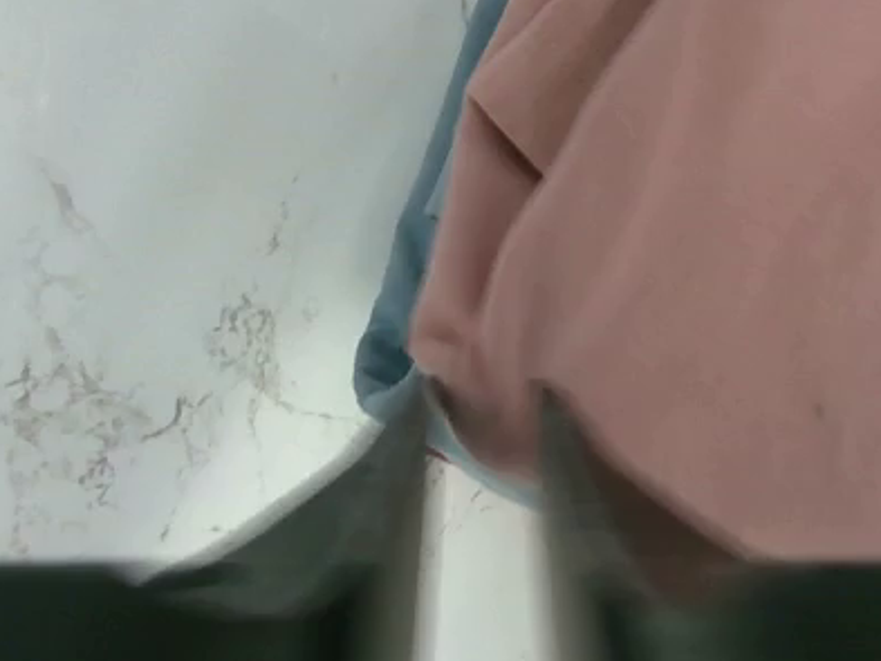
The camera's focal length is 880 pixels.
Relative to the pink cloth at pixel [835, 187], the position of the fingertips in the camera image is lower.
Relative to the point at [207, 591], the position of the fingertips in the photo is higher.
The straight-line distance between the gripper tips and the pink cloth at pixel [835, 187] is 8.6 centimetres.
